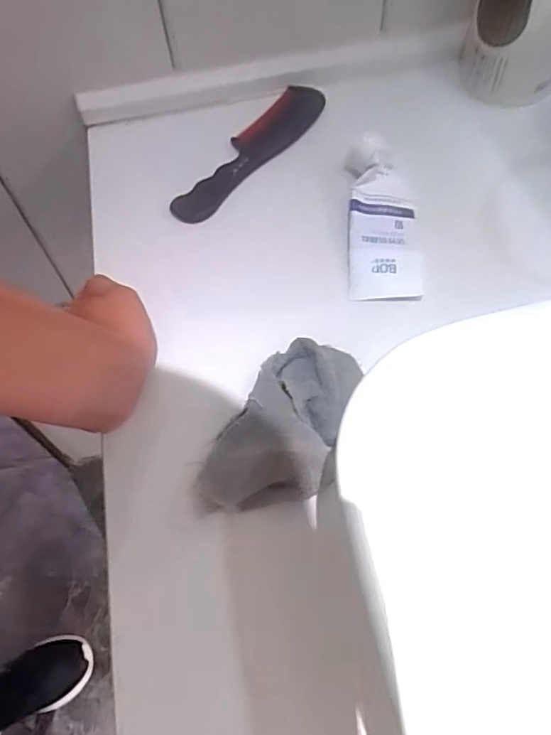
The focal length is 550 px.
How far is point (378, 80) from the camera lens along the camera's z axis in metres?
0.590

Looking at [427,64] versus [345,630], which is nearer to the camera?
[345,630]

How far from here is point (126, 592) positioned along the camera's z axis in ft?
1.072

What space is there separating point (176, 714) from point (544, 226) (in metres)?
0.464

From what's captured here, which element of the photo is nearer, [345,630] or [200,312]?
[345,630]

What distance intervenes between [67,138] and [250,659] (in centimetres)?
48.6

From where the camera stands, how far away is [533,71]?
53.2 centimetres

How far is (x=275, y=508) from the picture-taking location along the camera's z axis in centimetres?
33.8

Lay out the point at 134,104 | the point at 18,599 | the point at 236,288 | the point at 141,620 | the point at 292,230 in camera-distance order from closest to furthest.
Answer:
the point at 141,620 → the point at 134,104 → the point at 292,230 → the point at 236,288 → the point at 18,599

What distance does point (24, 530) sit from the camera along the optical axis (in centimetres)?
110.6

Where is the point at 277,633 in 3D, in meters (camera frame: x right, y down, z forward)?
(0.001, 0.158, 0.328)

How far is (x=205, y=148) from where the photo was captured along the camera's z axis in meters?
0.600

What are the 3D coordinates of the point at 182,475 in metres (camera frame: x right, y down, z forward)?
(-0.060, 0.069, 0.356)

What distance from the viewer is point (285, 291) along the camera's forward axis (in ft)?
2.326

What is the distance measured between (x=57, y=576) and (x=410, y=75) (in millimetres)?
1034

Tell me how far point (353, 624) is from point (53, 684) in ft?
2.634

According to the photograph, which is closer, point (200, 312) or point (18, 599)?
point (200, 312)

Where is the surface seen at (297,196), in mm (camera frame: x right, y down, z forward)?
(23, -177, 573)

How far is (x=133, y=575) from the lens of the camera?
0.330m

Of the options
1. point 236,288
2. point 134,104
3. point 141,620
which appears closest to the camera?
point 141,620

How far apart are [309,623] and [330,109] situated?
475mm

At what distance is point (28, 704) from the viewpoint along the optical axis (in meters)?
0.882

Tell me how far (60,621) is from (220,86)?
968 mm
